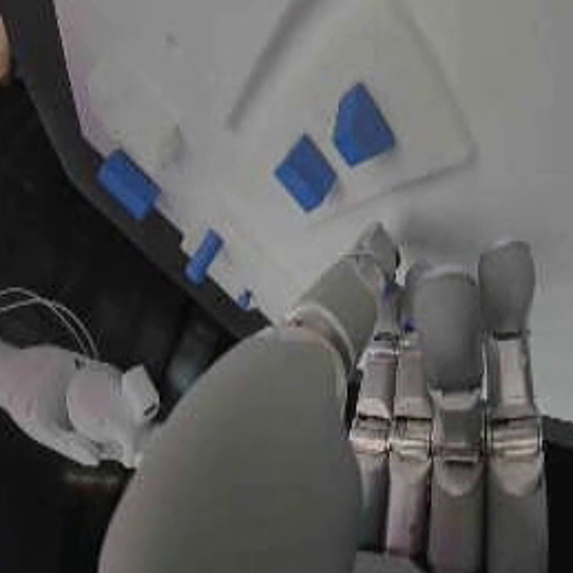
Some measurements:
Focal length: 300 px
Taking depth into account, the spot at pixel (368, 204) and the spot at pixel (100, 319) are 82.7 cm apart.
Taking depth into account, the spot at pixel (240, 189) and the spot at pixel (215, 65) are 7.8 cm apart.
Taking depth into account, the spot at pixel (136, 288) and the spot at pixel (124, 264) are 7.2 cm apart.
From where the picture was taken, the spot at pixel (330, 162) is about 12.5 cm away.
